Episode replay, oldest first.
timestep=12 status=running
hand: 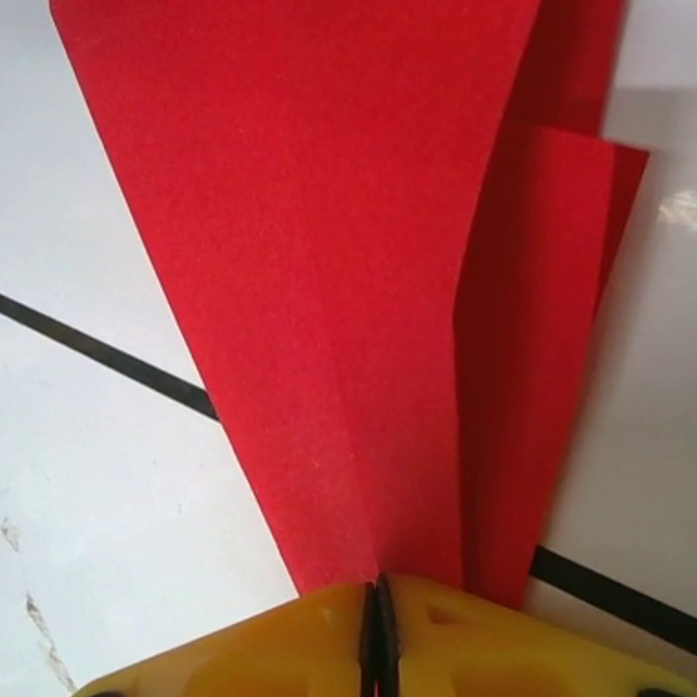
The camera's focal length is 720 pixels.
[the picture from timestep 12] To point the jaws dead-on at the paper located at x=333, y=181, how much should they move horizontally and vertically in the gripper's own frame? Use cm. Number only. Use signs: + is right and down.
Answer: [-0.6, -5.2]
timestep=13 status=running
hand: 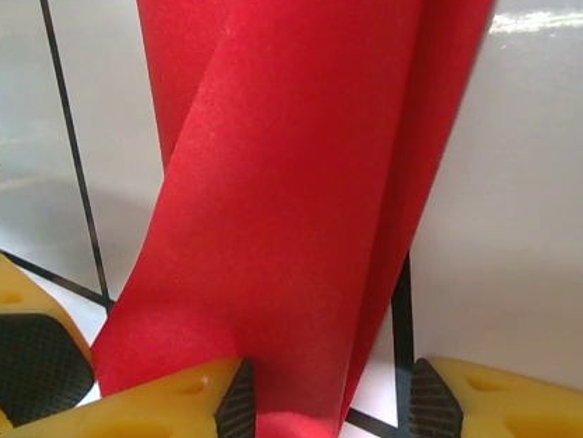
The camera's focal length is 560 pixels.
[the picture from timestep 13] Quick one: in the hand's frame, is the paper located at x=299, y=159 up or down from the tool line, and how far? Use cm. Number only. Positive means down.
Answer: -4.3
